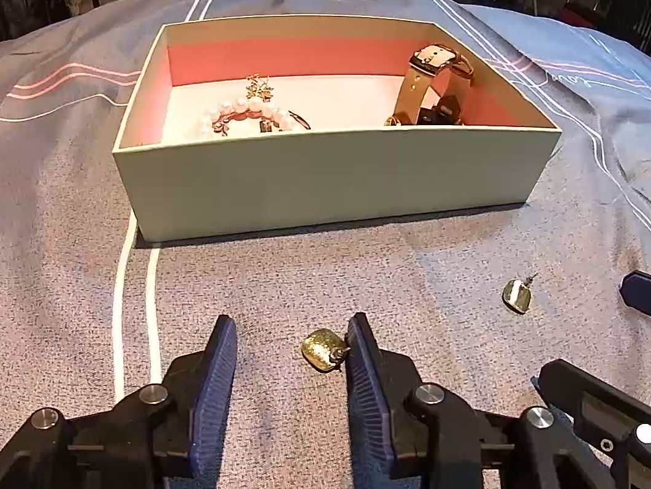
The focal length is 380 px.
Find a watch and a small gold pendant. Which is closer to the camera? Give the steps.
Watch: at (433, 59), depth ≈ 17.5 cm
Small gold pendant: at (323, 346), depth ≈ 12.1 cm
Depths: 12.1 < 17.5
Answer: small gold pendant
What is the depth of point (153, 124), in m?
0.184
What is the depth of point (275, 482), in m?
0.092
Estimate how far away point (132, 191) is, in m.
0.132
